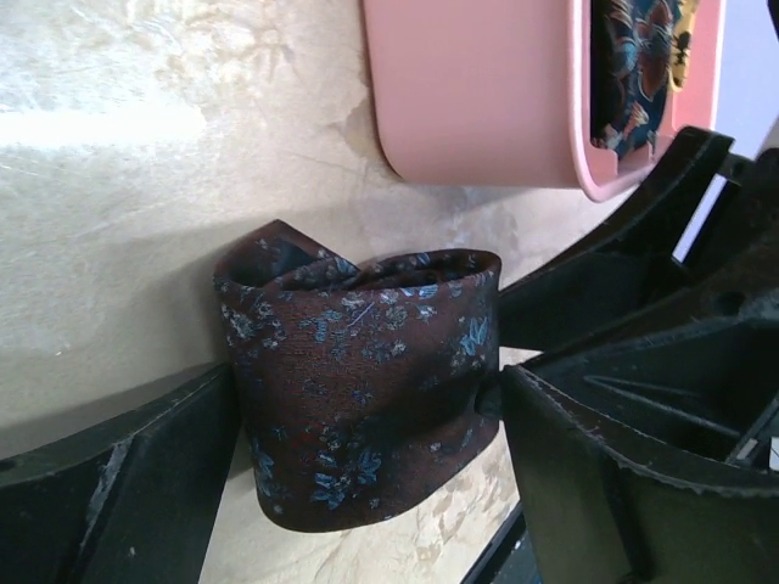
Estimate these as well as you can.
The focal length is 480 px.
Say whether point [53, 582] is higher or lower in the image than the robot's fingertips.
Point [53, 582] is lower in the image.

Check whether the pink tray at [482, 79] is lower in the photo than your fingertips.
No.

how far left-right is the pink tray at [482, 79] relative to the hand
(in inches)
Maybe 1.4 inches to the right.

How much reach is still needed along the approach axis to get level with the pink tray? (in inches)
Still 2.7 inches.

